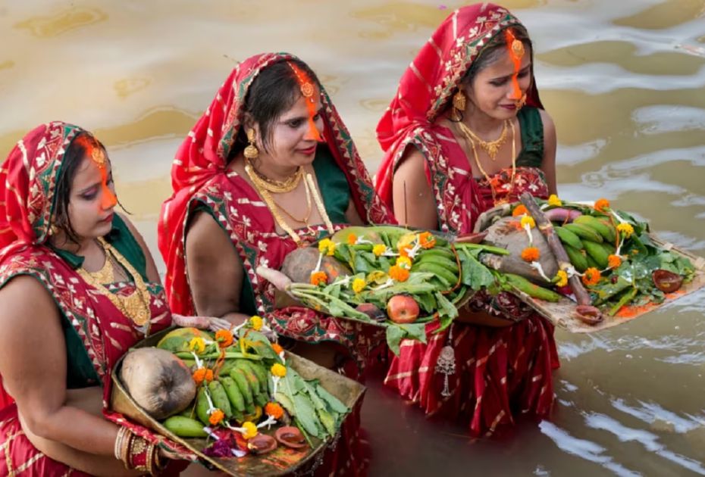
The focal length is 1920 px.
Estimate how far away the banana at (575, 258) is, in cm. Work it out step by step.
Edge pixels: (566, 245), (582, 273)
True span ≈ 12.5 cm
Apparent span = √((582 - 566)² + (273 - 245)²) = 32 px
Depth = focal length × true span / apparent span = 1920 × 12.5 / 32 = 750.0 cm
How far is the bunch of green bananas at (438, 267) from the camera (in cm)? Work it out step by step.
Edge pixels: (414, 260), (460, 278)
True span ≈ 18.8 cm
Apparent span = √((460 - 414)² + (278 - 260)²) = 49 px
Depth = focal length × true span / apparent span = 1920 × 18.8 / 49 = 736.7 cm
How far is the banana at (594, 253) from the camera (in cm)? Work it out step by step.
Edge pixels: (585, 240), (606, 266)
True span ≈ 13.6 cm
Apparent span = √((606 - 585)² + (266 - 240)²) = 33 px
Depth = focal length × true span / apparent span = 1920 × 13.6 / 33 = 791.3 cm
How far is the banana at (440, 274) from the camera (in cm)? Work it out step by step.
Edge pixels: (414, 265), (458, 282)
True span ≈ 17.8 cm
Apparent span = √((458 - 414)² + (282 - 265)²) = 47 px
Depth = focal length × true span / apparent span = 1920 × 17.8 / 47 = 727.1 cm
